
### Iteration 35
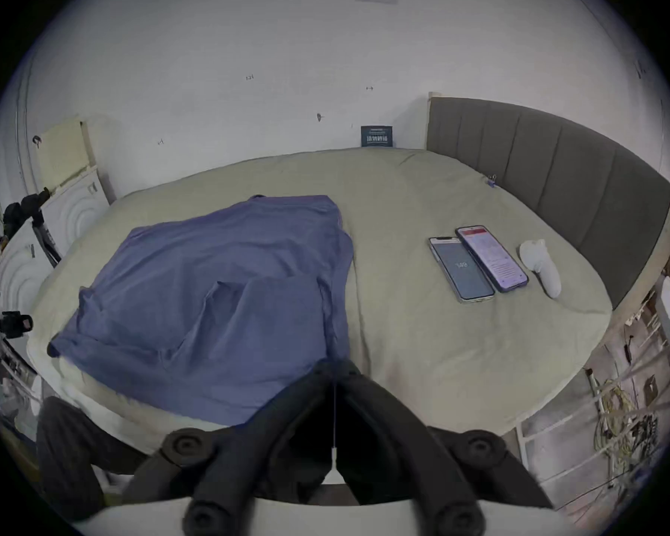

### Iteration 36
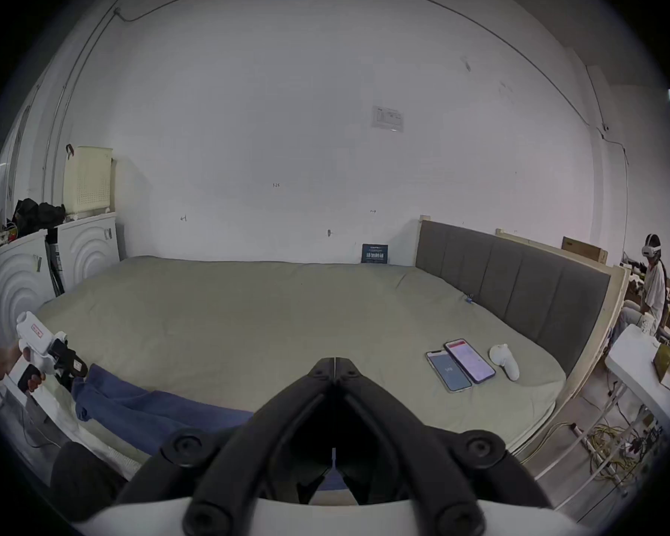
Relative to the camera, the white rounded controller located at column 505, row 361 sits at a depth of 41.0cm.
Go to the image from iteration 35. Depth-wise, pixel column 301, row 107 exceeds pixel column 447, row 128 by 16.5cm.
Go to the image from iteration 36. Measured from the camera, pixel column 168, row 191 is 107.4cm away.
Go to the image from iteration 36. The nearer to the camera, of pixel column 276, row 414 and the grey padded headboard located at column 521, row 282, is pixel column 276, row 414.
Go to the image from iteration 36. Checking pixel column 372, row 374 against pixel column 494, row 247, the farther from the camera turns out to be pixel column 494, row 247.
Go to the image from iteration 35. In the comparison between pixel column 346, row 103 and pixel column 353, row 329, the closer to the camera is pixel column 353, row 329.
